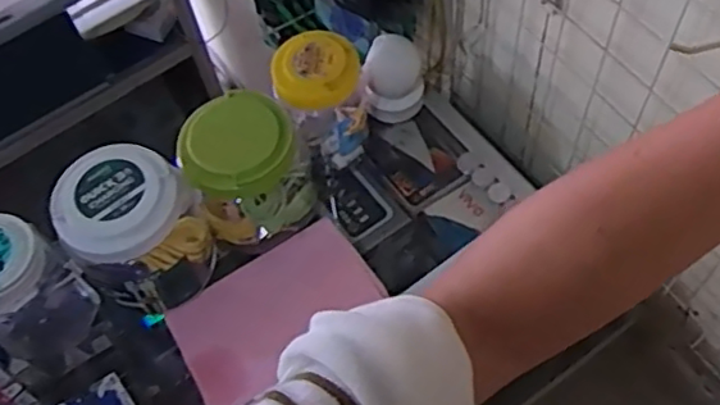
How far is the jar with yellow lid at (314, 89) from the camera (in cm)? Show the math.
Edges: (326, 31), (338, 168)
Physical span ~ 15.8 cm
Apparent span = sqrt((338 - 326)**2 + (168 - 31)**2) = 138 px
Focal length ~ 730 px
Depth = focal length * physical span / apparent span = 730 * 15.8 / 138 = 83.6 cm
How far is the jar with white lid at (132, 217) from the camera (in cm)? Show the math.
Edges: (79, 157), (192, 297)
Physical span ~ 18.8 cm
Apparent span = sqrt((192 - 79)**2 + (297 - 157)**2) = 180 px
Depth = focal length * physical span / apparent span = 730 * 18.8 / 180 = 76.2 cm
